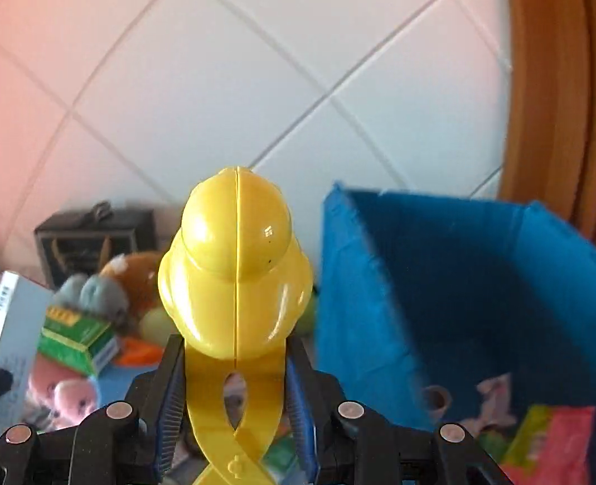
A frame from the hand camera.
- Answer this for the image: the spot at pixel x=277, y=401 closer to the camera than the spot at pixel x=397, y=252?
a: No
b: Yes
- b
- checking depth order, the spot at pixel x=426, y=95 or the spot at pixel x=497, y=416 nearer the camera?
a: the spot at pixel x=426, y=95
b: the spot at pixel x=497, y=416
- b
- Distance of the spot at pixel x=105, y=218 from the lens?
a: 38.7 inches
b: 26.9 inches
- b
- Distance between the spot at pixel x=79, y=17 and the spot at pixel x=426, y=95 please
a: 32.0 inches
b: 21.0 inches
- a
